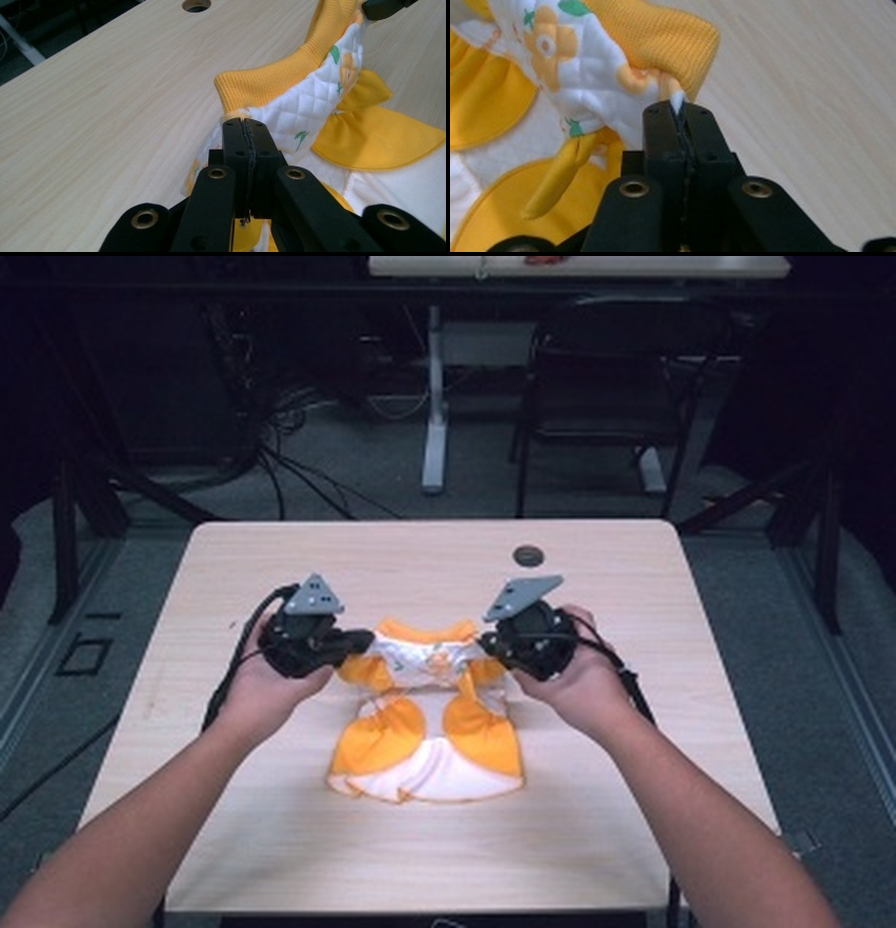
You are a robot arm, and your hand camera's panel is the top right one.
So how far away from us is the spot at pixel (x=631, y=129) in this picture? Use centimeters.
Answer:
9.9 centimeters
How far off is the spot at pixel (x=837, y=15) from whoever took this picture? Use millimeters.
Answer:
340 millimeters
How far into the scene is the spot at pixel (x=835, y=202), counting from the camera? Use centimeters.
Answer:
25.7 centimeters
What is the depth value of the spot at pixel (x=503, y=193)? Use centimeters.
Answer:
19.4 centimeters
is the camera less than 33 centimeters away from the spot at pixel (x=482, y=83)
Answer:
yep
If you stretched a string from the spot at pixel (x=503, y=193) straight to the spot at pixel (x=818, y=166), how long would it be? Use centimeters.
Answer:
20.9 centimeters
